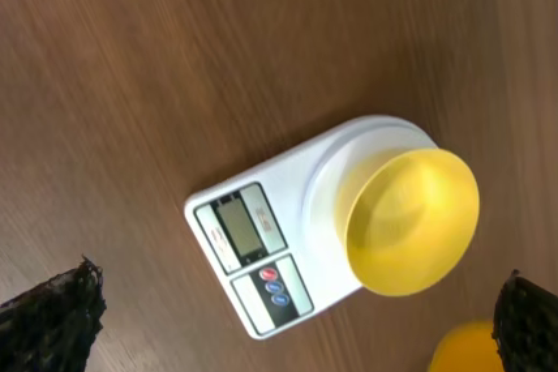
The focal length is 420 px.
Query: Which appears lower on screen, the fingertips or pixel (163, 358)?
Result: Pixel (163, 358)
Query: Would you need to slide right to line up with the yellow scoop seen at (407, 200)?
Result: Yep
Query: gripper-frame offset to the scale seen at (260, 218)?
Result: Left: 3.7 cm / down: 12.9 cm / forward: 20.9 cm
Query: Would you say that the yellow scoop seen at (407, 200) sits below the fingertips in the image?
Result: Nope
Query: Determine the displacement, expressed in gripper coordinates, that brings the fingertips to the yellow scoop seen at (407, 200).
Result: Right: 8.8 cm / down: 13.0 cm / forward: 23.8 cm
